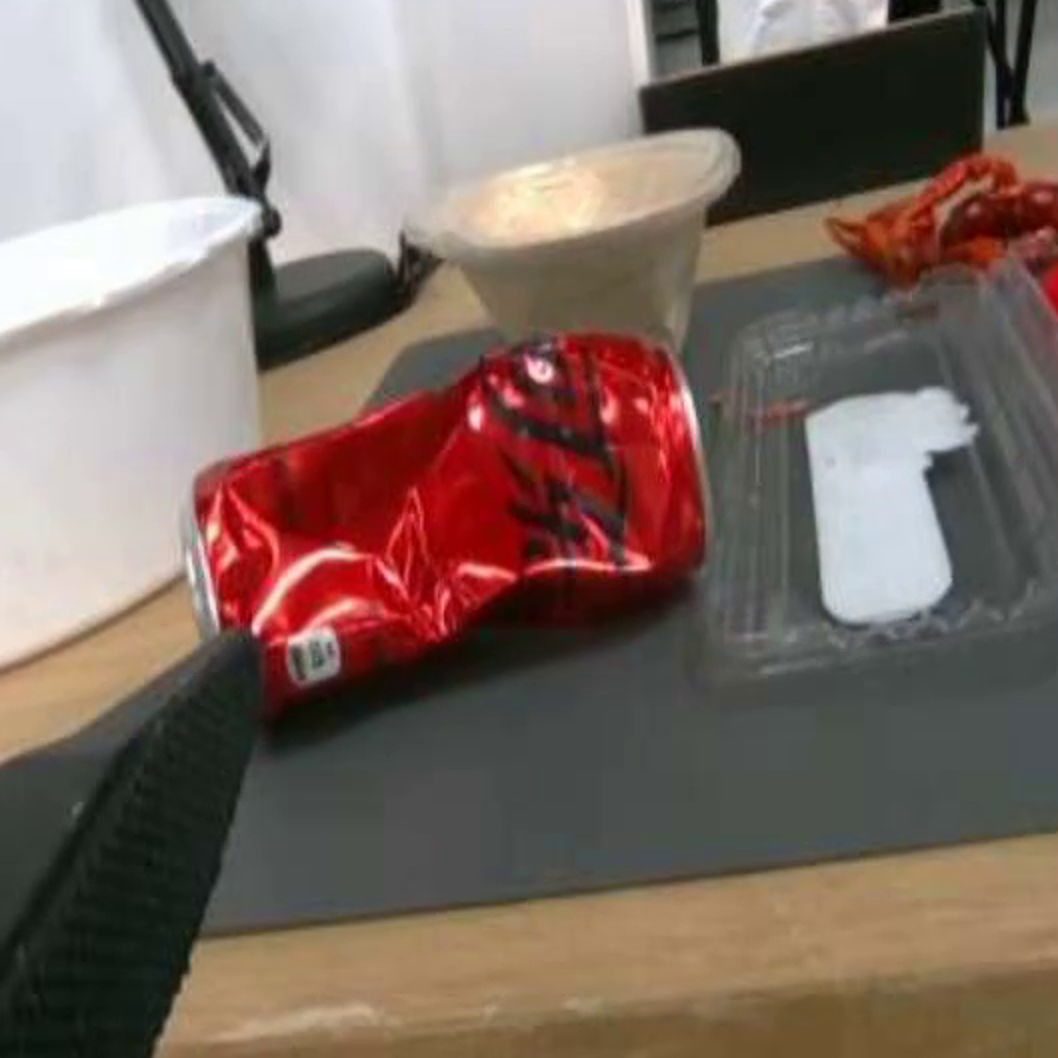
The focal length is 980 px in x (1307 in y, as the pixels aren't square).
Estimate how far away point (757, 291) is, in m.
0.522
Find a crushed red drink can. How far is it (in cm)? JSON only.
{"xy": [457, 503], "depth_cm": 26.6}
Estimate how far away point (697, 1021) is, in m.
0.177
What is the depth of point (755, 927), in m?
0.187
